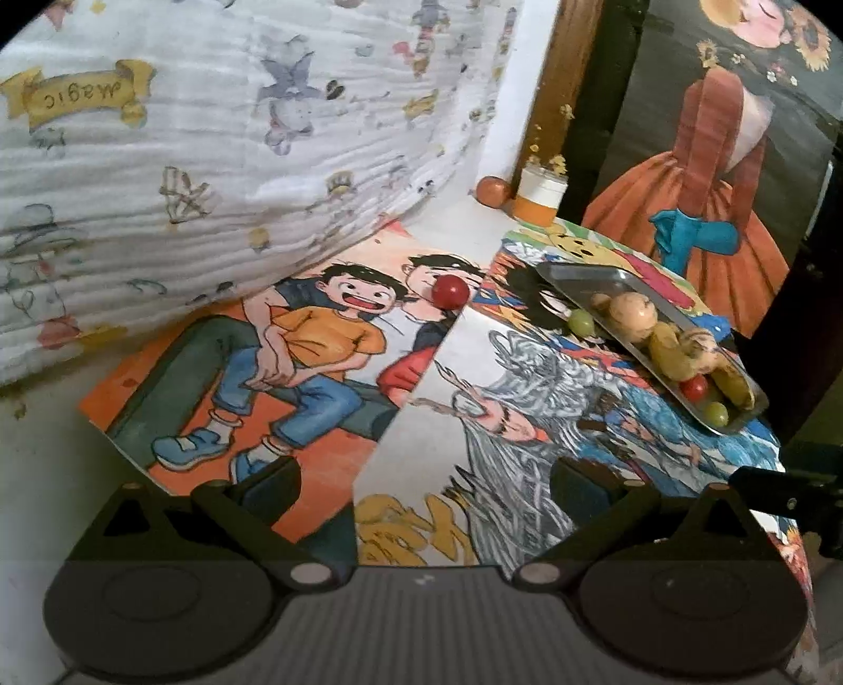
Q1. If you rotated the image a half turn, which side of the small round red fruit near x=451, y=291 would the small round green fruit near x=581, y=322 be on, right or left?
A1. left

Q2. If the frame were rotated by two half-turns, where would the small round red fruit near x=451, y=291 sit relative to the small round green fruit near x=581, y=322, right or left?
A2. left

Q3. In which direction, left or right, would the hanging printed white cloth near x=211, y=158 travel across the frame if it were taken away from the middle?
A3. left

